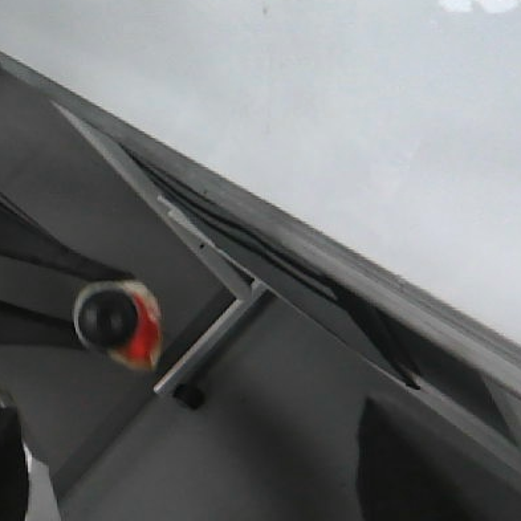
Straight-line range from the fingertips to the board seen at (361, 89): 22.6 centimetres.
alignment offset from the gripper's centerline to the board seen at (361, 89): 7.9 centimetres to the right; 4.5 centimetres up.
